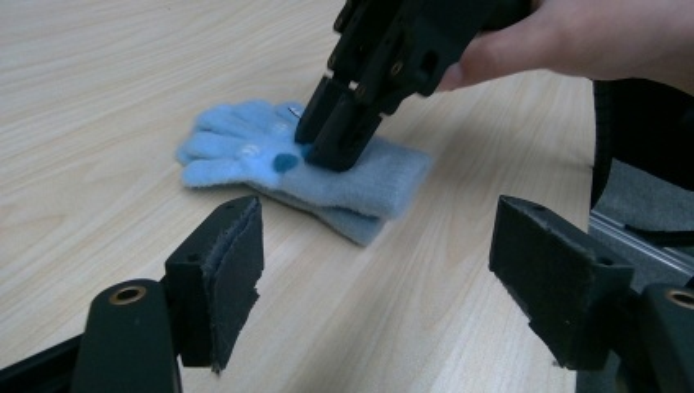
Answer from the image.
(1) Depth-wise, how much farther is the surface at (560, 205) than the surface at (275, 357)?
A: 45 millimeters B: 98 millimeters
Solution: B: 98 millimeters
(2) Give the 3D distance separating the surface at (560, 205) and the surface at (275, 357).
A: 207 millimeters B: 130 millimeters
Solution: A: 207 millimeters
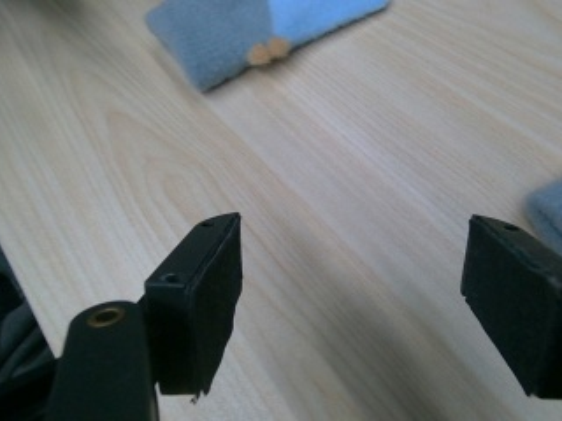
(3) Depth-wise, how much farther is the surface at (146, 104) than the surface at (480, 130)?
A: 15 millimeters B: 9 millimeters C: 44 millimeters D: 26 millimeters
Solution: C: 44 millimeters
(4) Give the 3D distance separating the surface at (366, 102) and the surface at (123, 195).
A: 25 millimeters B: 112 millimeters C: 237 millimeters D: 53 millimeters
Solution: B: 112 millimeters
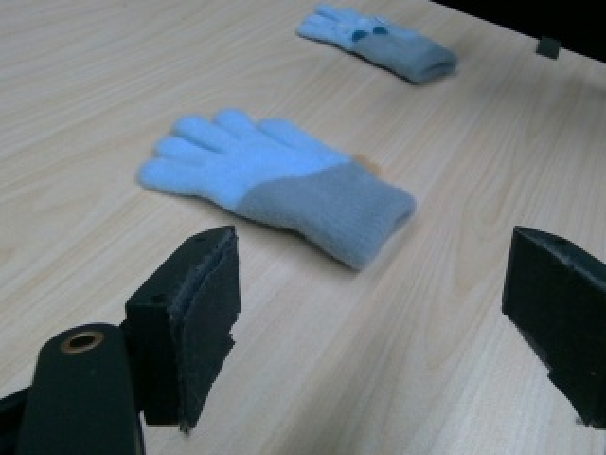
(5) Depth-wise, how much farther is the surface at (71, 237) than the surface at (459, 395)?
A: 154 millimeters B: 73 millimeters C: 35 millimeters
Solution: C: 35 millimeters
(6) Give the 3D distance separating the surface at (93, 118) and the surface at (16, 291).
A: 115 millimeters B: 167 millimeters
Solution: A: 115 millimeters
